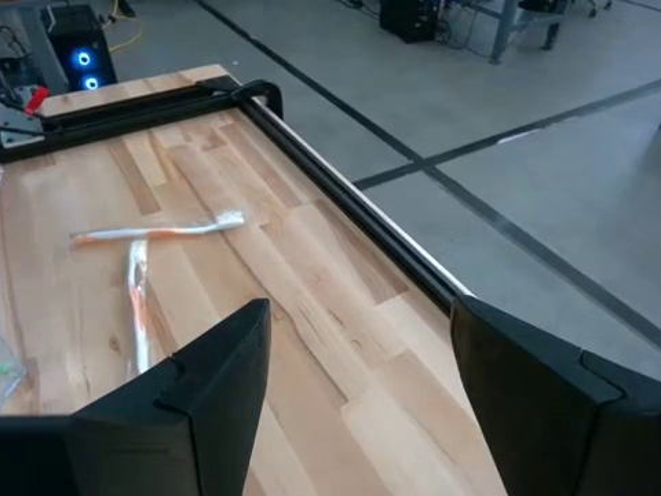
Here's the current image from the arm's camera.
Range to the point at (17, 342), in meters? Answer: The camera is 0.392 m from the point at (17, 342).
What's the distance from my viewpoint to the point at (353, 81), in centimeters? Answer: Approximately 281.0 cm.
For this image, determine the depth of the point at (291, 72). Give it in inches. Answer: Approximately 114.5 in.
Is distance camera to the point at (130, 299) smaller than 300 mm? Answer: no
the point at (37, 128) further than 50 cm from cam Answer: yes
